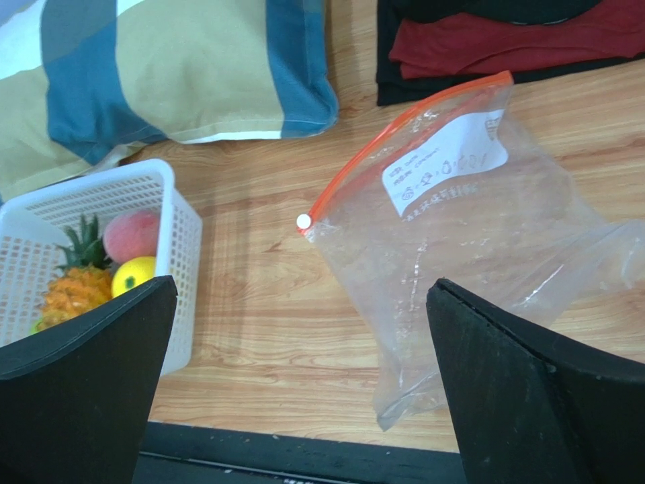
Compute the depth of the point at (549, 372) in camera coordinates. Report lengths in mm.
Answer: 77
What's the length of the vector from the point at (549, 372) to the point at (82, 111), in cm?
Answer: 61.7
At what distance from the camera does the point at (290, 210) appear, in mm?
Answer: 515
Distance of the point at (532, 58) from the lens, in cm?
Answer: 42.2
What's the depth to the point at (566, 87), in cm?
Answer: 41.9
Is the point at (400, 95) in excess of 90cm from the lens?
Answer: no
